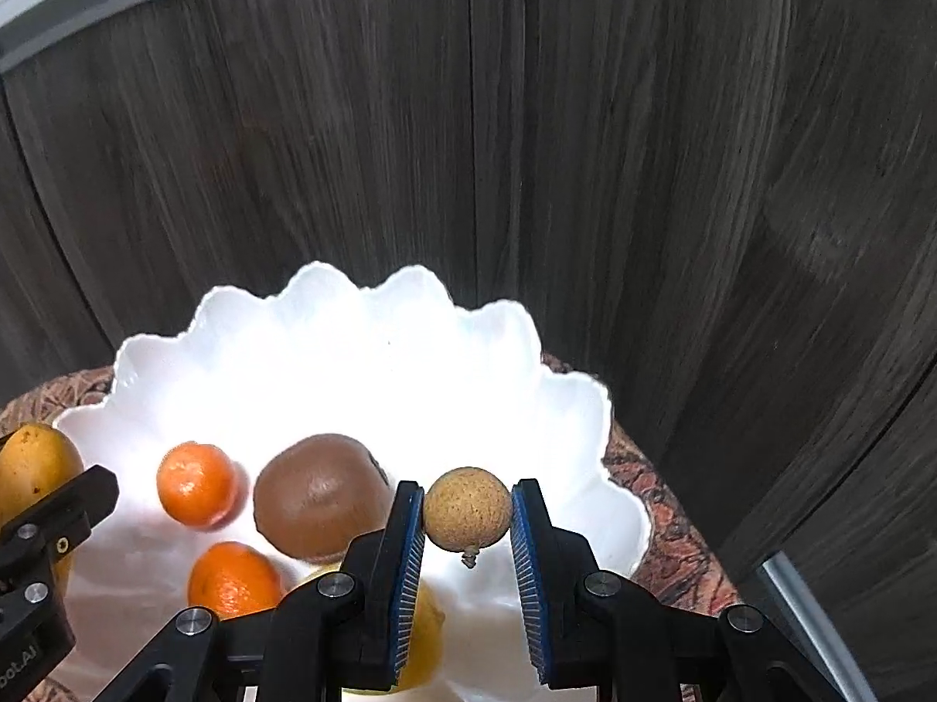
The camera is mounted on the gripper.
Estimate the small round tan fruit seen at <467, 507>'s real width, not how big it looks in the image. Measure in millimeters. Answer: My estimate is 23 millimeters.
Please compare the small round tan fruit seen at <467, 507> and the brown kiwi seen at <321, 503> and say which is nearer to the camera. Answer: Going with the small round tan fruit.
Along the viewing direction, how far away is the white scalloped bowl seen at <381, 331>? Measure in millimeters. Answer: 264 millimeters or so.
